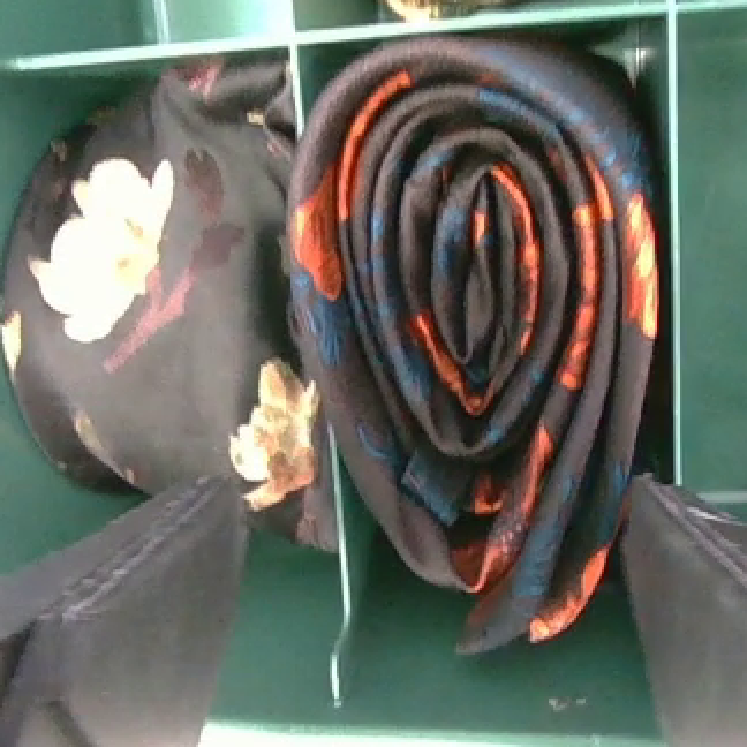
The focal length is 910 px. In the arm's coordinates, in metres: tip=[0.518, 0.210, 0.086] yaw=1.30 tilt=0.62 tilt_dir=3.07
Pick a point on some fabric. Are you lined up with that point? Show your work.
Fabric: pixel (476, 257)
Where the gripper would land if lowered vertically: (420, 426)
Offset right in the image ≈ 0.009 m
Offset up in the image ≈ 0.027 m
Image right, in the arm's axes = (cos(yaw), sin(yaw)) = (cos(1.30), sin(1.30)) = (0.267, 0.964)
Image up, in the arm's axes = (-sin(yaw), cos(yaw)) = (-0.964, 0.267)
Move = offset right × image right + offset up × image up = 0.009 × (0.267, 0.964) + 0.027 × (-0.964, 0.267) = (-0.024, 0.016) m
Goal = tip + move = (0.518, 0.210) + (-0.024, 0.016) = (0.494, 0.226) m
Distance to move = √((-0.024)² + 0.016²) = 0.029 m
Lined up (within 0.02 m)? 0.029 ≥ 0.02, so no
